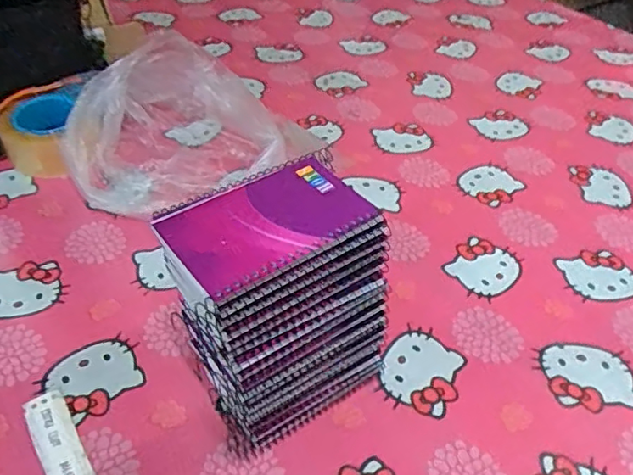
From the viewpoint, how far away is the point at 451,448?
47.3 centimetres

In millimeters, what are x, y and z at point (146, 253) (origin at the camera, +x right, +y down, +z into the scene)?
(-184, 17, 625)

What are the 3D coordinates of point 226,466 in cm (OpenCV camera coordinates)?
(-7.0, 18.0, 45.5)

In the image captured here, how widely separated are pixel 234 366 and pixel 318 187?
0.443ft

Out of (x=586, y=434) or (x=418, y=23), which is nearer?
(x=586, y=434)

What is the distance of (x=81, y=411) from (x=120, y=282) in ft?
0.481

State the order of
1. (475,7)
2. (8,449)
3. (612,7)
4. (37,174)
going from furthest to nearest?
(612,7)
(475,7)
(37,174)
(8,449)

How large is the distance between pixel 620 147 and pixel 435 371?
1.660 feet

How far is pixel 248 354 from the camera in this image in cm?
38.1

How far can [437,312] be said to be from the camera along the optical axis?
0.580 meters

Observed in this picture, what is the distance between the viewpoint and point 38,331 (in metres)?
0.547

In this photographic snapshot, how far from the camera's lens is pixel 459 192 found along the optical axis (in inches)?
28.73

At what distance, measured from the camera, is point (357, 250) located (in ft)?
1.281

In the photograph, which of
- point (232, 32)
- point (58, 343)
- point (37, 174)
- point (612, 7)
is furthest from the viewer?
point (612, 7)

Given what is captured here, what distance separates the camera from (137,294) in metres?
0.584

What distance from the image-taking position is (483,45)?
1046 mm

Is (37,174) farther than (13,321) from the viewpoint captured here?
Yes

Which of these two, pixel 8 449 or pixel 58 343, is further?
pixel 58 343

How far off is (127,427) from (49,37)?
0.633 metres

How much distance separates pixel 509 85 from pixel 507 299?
18.76 inches

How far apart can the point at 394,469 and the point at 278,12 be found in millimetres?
977

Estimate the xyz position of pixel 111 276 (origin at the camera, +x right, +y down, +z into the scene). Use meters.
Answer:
(-0.213, 0.041, 0.601)

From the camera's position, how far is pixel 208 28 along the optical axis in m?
1.065
